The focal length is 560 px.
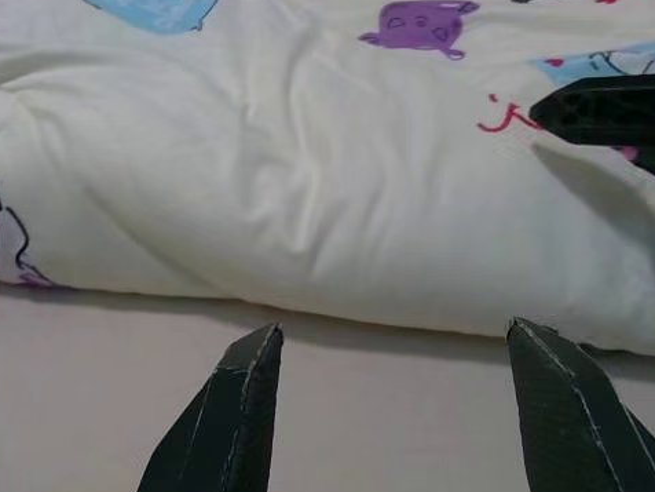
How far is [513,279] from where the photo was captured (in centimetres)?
25.8

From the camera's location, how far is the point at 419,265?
258mm

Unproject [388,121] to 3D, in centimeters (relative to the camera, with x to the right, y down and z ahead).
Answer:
(3.3, -6.6, 30.3)

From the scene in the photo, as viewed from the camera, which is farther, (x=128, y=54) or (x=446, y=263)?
(x=128, y=54)

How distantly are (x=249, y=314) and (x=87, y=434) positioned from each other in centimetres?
9.7

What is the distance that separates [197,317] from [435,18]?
1.258 ft

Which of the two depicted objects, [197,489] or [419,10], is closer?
[197,489]

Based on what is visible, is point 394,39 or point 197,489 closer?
point 197,489

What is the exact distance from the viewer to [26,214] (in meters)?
0.279

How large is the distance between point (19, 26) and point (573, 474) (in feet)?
1.178

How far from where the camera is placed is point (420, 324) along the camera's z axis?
0.898 feet

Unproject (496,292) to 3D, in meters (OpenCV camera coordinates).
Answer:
(0.078, 0.022, 0.259)

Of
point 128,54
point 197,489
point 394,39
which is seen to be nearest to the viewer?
point 197,489

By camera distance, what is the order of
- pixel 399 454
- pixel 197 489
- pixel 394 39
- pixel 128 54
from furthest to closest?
pixel 394 39, pixel 128 54, pixel 399 454, pixel 197 489

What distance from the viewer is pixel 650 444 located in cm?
7.2

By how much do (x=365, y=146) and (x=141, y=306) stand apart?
0.485 feet

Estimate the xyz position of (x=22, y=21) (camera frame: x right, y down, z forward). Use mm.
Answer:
(-177, -130, 327)

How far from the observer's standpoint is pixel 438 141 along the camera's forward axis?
0.292m

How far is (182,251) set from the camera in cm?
27.3

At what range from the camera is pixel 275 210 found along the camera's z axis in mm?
267

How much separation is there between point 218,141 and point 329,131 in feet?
0.190

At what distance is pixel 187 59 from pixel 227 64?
2.3 cm

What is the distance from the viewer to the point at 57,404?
0.862 ft
